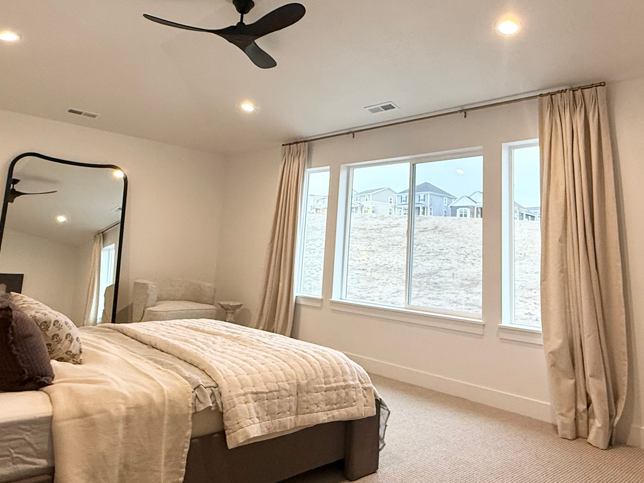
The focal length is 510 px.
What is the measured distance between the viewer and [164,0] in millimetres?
3340

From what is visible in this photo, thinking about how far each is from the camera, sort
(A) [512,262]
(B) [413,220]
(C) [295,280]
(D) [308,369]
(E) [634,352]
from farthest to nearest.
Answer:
(C) [295,280] → (B) [413,220] → (A) [512,262] → (E) [634,352] → (D) [308,369]

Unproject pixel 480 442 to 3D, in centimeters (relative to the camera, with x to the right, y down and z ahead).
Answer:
(101, 123, 341)

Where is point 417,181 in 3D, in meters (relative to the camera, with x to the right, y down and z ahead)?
(0.96, -0.62, 5.00)

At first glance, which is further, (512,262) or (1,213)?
(1,213)

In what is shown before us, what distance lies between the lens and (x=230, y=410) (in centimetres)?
240

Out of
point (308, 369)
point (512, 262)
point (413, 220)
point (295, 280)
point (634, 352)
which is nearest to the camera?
point (308, 369)

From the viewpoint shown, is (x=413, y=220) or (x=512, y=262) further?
(x=413, y=220)

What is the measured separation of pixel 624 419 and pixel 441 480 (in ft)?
4.71

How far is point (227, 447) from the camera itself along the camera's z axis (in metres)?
2.45

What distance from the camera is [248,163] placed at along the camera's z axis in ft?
22.1

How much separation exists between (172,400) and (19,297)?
1319 millimetres

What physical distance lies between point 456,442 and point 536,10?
273cm

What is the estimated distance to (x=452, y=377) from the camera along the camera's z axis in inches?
176

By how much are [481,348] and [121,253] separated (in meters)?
4.13

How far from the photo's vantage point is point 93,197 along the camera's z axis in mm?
5944

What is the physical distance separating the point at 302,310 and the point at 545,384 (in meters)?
2.82

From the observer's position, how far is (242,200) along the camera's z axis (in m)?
6.77

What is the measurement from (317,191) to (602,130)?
3.33 m

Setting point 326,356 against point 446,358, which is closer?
point 326,356

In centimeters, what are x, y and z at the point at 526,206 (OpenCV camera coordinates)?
(167, -31, 407)

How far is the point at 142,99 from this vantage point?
5.18 meters

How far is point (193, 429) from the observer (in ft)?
7.80
